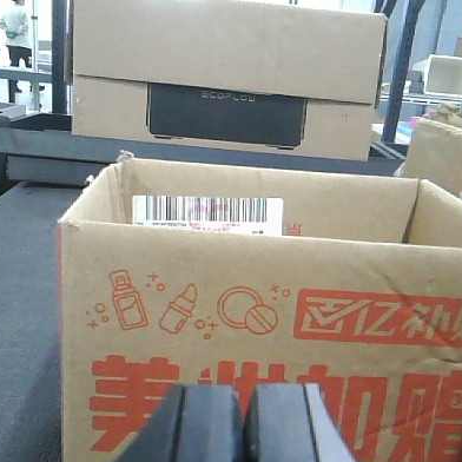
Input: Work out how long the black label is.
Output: 24.4 cm.
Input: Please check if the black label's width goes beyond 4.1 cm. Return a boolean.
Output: True
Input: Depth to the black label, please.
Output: 90.7 cm.
